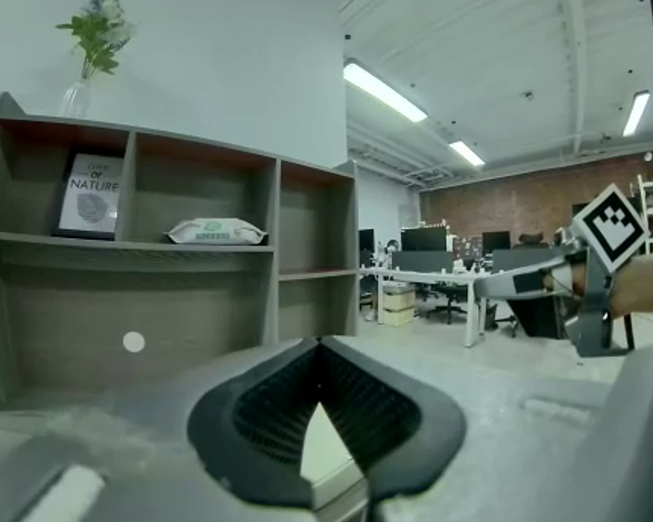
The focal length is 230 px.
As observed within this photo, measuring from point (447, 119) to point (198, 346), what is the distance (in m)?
3.866

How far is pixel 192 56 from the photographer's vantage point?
1.410 ft

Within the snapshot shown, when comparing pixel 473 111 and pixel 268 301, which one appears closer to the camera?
pixel 268 301

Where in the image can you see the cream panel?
(328,443)

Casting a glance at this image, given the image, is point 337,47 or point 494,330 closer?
point 337,47

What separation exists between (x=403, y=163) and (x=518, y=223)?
291.8 centimetres

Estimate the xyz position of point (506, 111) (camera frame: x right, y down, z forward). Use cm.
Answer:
(264.9, -201.9, 237.4)

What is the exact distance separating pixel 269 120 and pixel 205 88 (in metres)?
0.213

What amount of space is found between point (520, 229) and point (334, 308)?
17.922ft

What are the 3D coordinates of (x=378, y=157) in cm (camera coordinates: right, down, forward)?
(103.4, -197.3, 404.4)

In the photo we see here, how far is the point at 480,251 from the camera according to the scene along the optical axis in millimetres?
2456

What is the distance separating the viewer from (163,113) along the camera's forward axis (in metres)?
0.417

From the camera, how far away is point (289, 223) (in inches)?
26.10

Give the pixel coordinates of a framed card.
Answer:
(96, 194)

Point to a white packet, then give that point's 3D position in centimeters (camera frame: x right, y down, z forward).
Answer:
[216, 229], at (-22.4, -5.9, 43.2)

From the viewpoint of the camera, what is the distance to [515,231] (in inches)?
166.93

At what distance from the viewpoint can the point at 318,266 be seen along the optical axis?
28.93 inches

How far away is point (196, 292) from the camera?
20.28 inches

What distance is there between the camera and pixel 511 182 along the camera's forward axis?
412.6 cm

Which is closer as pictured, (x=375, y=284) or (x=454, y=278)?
(x=454, y=278)

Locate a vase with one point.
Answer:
[76,102]
